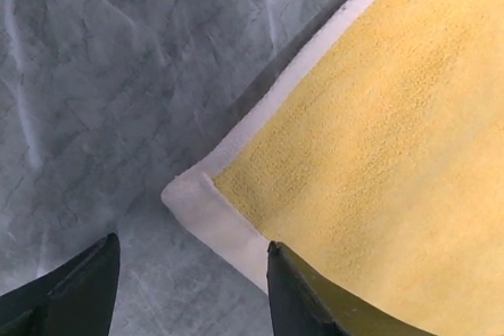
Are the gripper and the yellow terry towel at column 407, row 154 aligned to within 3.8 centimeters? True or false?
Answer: False.
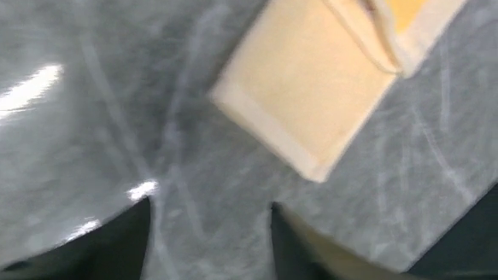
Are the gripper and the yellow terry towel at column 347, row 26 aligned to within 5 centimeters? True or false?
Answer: False.
